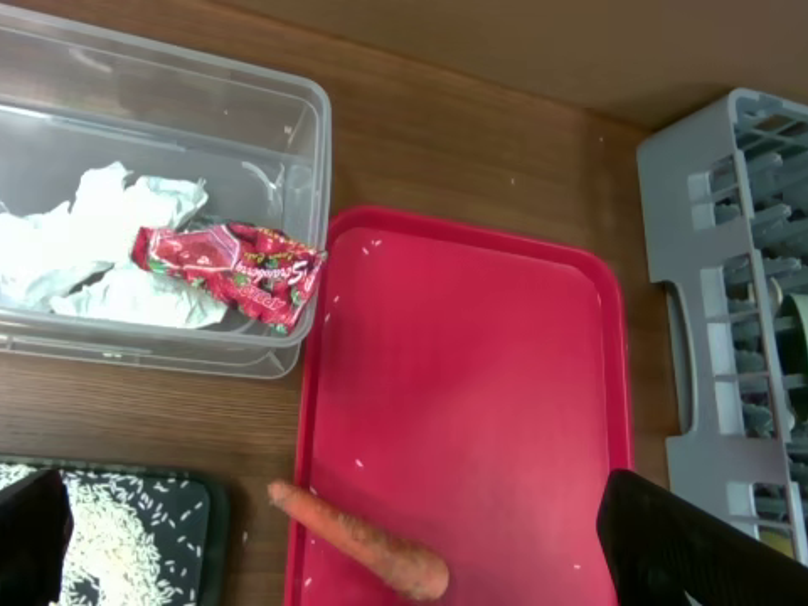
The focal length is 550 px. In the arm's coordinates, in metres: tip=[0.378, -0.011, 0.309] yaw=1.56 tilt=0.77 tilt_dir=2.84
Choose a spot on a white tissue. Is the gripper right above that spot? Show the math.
White tissue: at (142, 297)
Where the gripper would land: (218, 465)
Offset right in the image ≈ -0.062 m
Offset up in the image ≈ 0.113 m
Image right, in the arm's axes = (cos(yaw), sin(yaw)) = (cos(1.56), sin(1.56)) = (0.011, 1.000)
Image up, in the arm's axes = (-sin(yaw), cos(yaw)) = (-1.000, 0.011)
Move = offset right × image right + offset up × image up = -0.062 × (0.011, 1.000) + 0.113 × (-1.000, 0.011) = (-0.114, -0.061) m
Target = tip + move = (0.378, -0.011) + (-0.114, -0.061) = (0.264, -0.072) m
Length of the move = √((-0.114)² + (-0.061)²) = 0.129 m
Lined up (within 0.02 m)? 0.129 ≥ 0.02, so no
